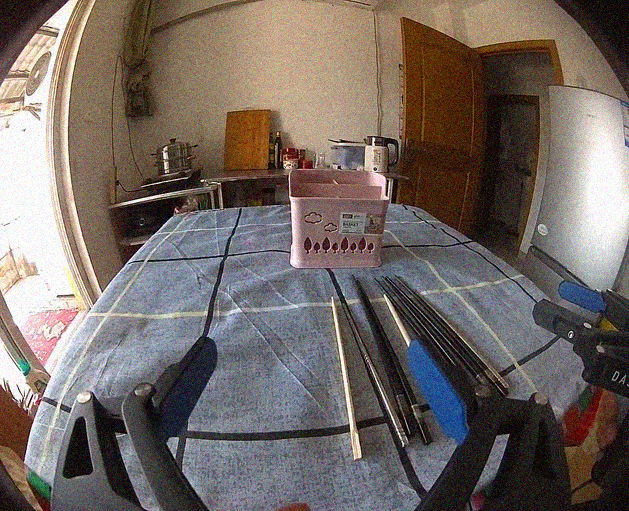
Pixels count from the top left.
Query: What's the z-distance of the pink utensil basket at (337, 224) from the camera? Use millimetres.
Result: 342mm
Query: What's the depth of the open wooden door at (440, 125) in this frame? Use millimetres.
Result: 1269mm
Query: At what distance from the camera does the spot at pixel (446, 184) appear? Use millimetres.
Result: 1496mm
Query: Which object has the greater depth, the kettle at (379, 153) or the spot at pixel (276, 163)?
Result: the spot at pixel (276, 163)
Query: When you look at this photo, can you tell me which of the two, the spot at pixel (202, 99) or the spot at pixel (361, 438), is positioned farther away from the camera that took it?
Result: the spot at pixel (202, 99)
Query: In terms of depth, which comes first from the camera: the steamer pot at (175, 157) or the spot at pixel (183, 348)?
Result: the spot at pixel (183, 348)
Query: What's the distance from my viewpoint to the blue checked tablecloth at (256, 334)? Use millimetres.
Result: 238mm
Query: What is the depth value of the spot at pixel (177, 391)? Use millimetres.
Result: 64mm
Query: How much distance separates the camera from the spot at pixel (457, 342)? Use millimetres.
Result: 224mm
